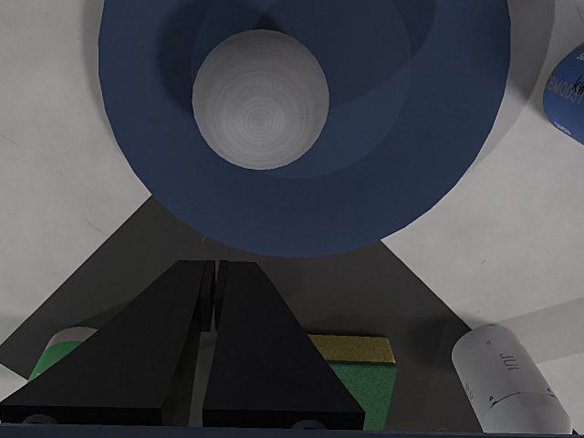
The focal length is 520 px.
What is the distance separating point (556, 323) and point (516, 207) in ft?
0.351

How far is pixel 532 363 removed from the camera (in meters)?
0.356

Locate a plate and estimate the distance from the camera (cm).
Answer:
(370, 140), 30.8 cm

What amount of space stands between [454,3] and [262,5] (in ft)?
0.320

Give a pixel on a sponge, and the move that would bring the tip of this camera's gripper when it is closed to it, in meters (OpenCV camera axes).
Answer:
(362, 371), offset (0.067, 0.090, 0.226)

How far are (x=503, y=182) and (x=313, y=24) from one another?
155 mm

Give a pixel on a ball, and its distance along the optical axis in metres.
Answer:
(260,99), 0.225 metres

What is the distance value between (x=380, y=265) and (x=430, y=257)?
3.3 cm

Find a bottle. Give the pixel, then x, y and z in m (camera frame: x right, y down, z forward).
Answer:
[506,384], at (0.136, 0.105, 0.336)

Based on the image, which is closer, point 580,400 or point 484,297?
point 484,297

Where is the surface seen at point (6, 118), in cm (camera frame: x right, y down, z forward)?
(-16.8, -5.9, 29.4)

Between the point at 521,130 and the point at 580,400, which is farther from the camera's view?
the point at 580,400

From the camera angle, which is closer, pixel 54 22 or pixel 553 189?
pixel 54 22

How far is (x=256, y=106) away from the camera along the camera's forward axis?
226 millimetres

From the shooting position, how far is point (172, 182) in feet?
0.981

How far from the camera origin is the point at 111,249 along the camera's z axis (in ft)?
1.112

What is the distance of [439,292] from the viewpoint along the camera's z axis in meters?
0.368

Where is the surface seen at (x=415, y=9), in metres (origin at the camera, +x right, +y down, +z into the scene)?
(0.064, -0.109, 0.272)

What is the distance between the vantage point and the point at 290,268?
35.2 centimetres

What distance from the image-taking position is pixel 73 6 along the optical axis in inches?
10.55

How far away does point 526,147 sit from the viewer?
319 millimetres
